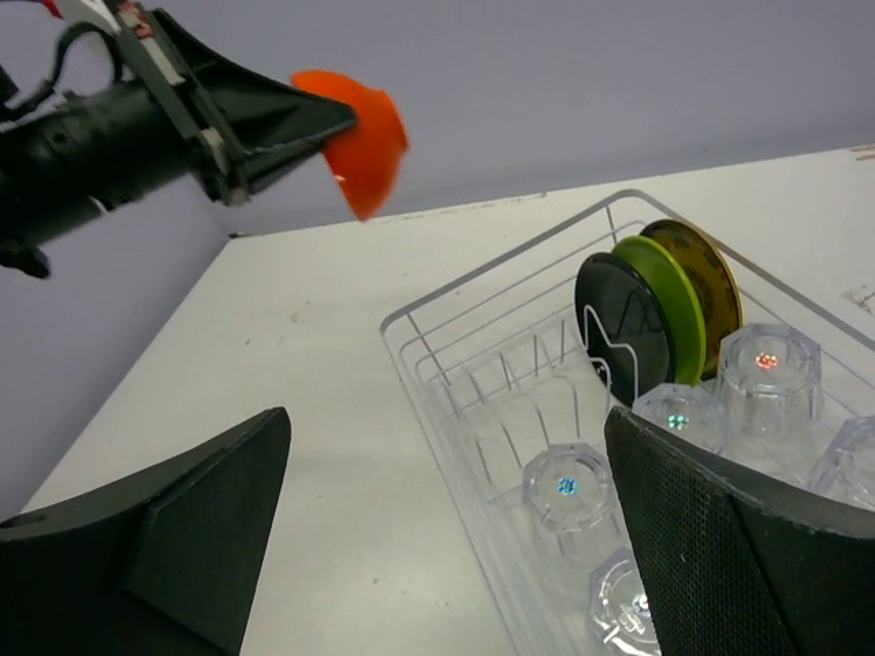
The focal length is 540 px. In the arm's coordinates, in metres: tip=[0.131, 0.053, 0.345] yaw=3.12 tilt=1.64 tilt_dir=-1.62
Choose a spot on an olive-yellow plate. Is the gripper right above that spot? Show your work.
Olive-yellow plate: pixel (711, 280)
Going straight down, the gripper lands at: (592, 632)
Gap right in the picture: about 0.142 m
Gap up in the picture: about 0.241 m
Picture right, in the arm's axes = (cos(yaw), sin(yaw)) = (cos(3.12), sin(3.12)) = (-1.000, 0.022)
Picture up, in the arm's axes = (-sin(yaw), cos(yaw)) = (-0.022, -1.000)
Move = gap right * picture right + gap up * picture up = 0.142 * (-1.000, 0.022) + 0.241 * (-0.022, -1.000) = (-0.147, -0.238) m
Goal = tip + move = (0.131, 0.053) + (-0.147, -0.238) = (-0.016, -0.185) m
Length of the move = sqrt((-0.147)^2 + (-0.238)^2) = 0.280 m
Lined up (within 0.02 m)? 0.280 >= 0.02, so no
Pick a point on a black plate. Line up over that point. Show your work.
Black plate: pixel (622, 321)
Going straight down, the gripper lands at: (592, 632)
Gap right in the picture: about 0.068 m
Gap up in the picture: about 0.243 m
Picture right, in the arm's axes = (cos(yaw), sin(yaw)) = (cos(3.12), sin(3.12)) = (-1.000, 0.022)
Picture up, in the arm's axes = (-sin(yaw), cos(yaw)) = (-0.022, -1.000)
Move = gap right * picture right + gap up * picture up = 0.068 * (-1.000, 0.022) + 0.243 * (-0.022, -1.000) = (-0.073, -0.242) m
Goal = tip + move = (0.131, 0.053) + (-0.073, -0.242) = (0.058, -0.189) m
Length of the move = sqrt((-0.073)^2 + (-0.242)^2) = 0.253 m
Lined up before moving (within 0.02 m)? 0.253 >= 0.02, so no
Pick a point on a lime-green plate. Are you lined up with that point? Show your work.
Lime-green plate: pixel (677, 308)
Going straight down, the gripper lands at: (592, 632)
Gap right in the picture: about 0.109 m
Gap up in the picture: about 0.220 m
Picture right, in the arm's axes = (cos(yaw), sin(yaw)) = (cos(3.12), sin(3.12)) = (-1.000, 0.022)
Picture up, in the arm's axes = (-sin(yaw), cos(yaw)) = (-0.022, -1.000)
Move = gap right * picture right + gap up * picture up = 0.109 * (-1.000, 0.022) + 0.220 * (-0.022, -1.000) = (-0.114, -0.218) m
Goal = tip + move = (0.131, 0.053) + (-0.114, -0.218) = (0.017, -0.165) m
Length of the move = sqrt((-0.114)^2 + (-0.218)^2) = 0.246 m
Lined up (within 0.02 m)? 0.246 >= 0.02, so no
